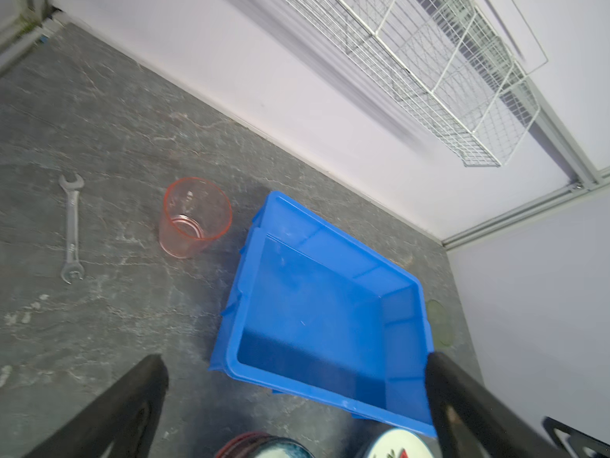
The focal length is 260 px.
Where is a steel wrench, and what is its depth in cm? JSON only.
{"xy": [73, 270], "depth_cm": 30.2}
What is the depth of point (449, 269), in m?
0.864
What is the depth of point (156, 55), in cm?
50.7
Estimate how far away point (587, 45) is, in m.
0.448
